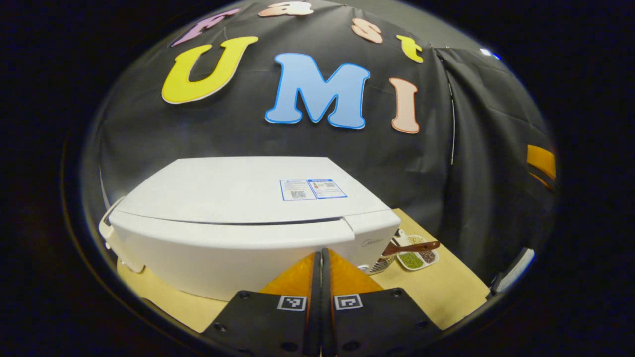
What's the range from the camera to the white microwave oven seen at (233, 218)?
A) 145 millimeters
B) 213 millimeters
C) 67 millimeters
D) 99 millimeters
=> A
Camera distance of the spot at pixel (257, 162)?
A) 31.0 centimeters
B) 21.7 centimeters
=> A
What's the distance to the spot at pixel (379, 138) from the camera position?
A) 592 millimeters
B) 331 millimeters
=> A
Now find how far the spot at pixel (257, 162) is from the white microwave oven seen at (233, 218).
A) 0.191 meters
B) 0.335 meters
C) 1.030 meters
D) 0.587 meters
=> A
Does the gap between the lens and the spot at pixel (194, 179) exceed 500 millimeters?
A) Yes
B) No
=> B
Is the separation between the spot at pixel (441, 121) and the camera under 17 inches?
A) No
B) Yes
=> A
